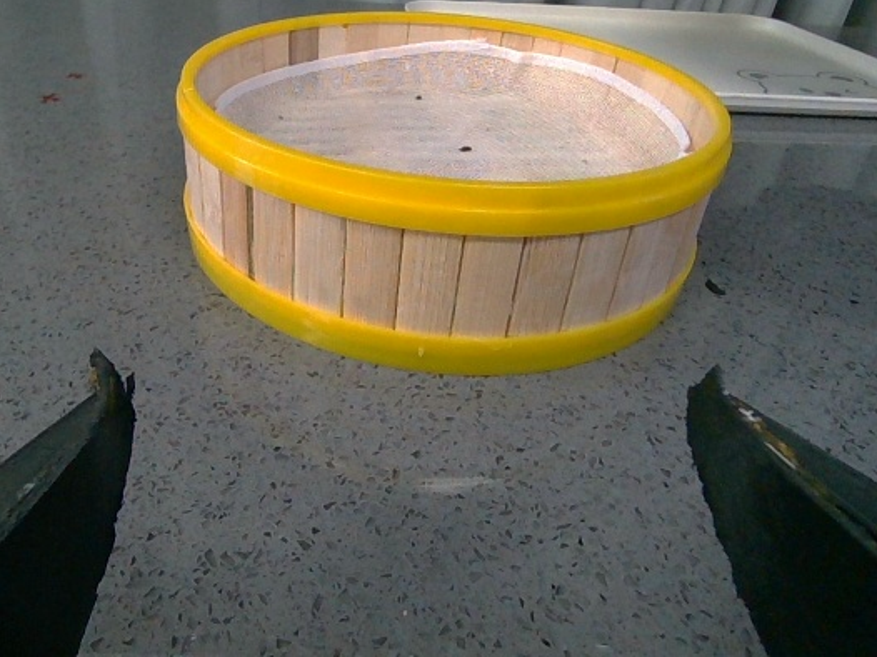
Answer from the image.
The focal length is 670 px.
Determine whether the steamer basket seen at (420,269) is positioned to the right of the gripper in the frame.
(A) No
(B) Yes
B
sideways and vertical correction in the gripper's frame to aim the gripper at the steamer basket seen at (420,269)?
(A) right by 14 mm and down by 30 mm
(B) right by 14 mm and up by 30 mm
A
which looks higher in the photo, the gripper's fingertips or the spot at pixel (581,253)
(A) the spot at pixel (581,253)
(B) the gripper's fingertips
A
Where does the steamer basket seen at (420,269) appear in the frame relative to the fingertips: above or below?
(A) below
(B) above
B
